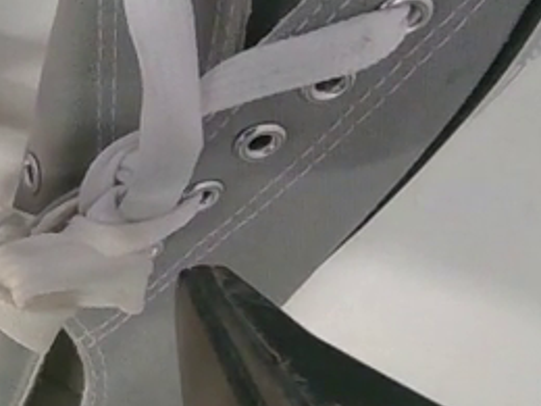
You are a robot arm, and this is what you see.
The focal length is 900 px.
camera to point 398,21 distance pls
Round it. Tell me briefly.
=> In camera coordinates, point 398,21 has a depth of 15 cm.
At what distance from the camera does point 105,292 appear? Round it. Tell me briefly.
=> Point 105,292 has a depth from the camera of 17 cm.
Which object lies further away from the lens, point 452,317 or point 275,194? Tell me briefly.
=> Comparing point 275,194 and point 452,317, the more distant object is point 452,317.
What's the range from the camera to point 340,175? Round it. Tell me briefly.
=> In this image, the depth of point 340,175 is roughly 17 cm.
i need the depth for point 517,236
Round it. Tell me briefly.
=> The camera is separated from point 517,236 by 22 cm.
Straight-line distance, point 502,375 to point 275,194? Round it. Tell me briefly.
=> A straight line from point 502,375 to point 275,194 would be 11 cm long.
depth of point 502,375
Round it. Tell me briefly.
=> Measured from the camera, point 502,375 is 25 cm away.
